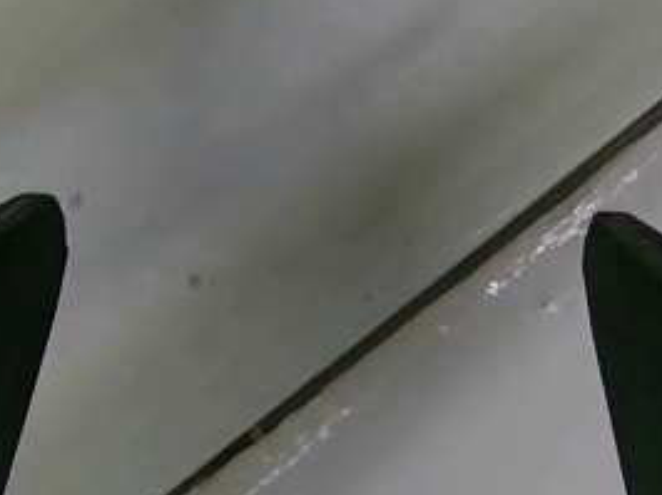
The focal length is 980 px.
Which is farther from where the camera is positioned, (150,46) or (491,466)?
(491,466)

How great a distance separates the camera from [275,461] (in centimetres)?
28.6

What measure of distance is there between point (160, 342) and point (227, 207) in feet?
0.131

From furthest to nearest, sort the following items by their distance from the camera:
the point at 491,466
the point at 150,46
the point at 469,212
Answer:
the point at 491,466 > the point at 469,212 > the point at 150,46

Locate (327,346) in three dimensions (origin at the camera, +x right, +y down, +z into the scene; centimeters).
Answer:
(-0.1, 2.7, 28.4)

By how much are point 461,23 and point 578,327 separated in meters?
0.103

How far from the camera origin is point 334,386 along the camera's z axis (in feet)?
0.941

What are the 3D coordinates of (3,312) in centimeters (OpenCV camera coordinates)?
(-4.2, 0.8, 13.0)

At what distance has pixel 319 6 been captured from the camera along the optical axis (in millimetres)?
257

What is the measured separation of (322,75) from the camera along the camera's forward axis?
262 mm

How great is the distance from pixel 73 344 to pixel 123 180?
0.044 meters

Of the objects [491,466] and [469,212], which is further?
[491,466]

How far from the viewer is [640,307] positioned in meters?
0.120

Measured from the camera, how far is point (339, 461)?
292mm

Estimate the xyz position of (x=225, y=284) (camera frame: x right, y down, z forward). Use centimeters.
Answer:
(-2.8, 0.9, 26.8)

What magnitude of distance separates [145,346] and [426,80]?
4.15 inches

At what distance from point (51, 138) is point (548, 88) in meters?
0.143

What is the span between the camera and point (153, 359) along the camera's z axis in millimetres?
267

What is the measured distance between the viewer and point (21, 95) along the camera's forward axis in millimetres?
238

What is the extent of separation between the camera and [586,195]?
298mm

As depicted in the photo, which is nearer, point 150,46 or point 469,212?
point 150,46

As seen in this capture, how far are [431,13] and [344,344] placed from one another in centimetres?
9.7

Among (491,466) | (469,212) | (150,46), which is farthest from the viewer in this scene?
(491,466)
